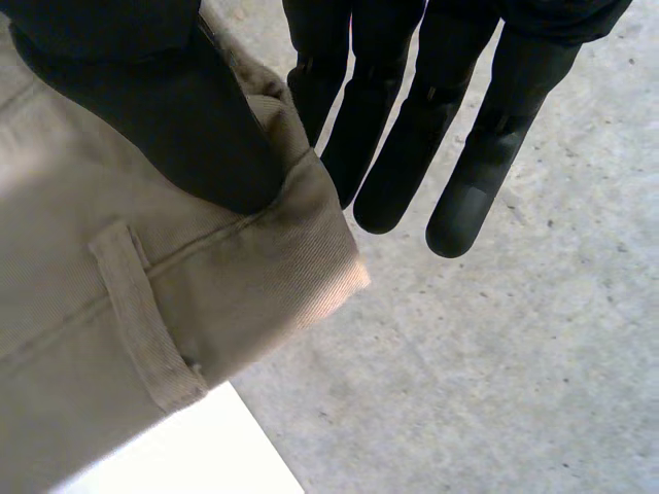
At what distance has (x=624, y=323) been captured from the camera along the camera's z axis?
2.020ft

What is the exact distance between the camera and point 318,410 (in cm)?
69.8

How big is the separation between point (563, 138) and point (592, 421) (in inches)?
17.45

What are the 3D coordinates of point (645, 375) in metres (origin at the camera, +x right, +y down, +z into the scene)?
(0.484, 0.200, 0.610)

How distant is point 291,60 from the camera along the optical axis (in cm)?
71.4

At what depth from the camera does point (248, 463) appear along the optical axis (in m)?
0.619

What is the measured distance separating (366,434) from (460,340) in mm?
226

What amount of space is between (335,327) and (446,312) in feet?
0.611

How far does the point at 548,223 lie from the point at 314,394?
1.561 ft

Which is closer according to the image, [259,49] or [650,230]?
[650,230]

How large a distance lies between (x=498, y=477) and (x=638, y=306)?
34.5 centimetres

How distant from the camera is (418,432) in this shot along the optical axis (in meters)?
0.668

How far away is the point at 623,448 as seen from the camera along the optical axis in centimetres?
61.4

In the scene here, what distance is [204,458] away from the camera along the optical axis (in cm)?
54.3

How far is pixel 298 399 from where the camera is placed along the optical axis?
705mm

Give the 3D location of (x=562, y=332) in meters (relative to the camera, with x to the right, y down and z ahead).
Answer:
(0.371, 0.140, 0.631)

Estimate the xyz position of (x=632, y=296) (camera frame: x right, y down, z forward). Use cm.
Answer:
(46.9, 8.1, 61.4)

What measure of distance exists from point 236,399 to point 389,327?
0.296m

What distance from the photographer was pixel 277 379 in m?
0.712
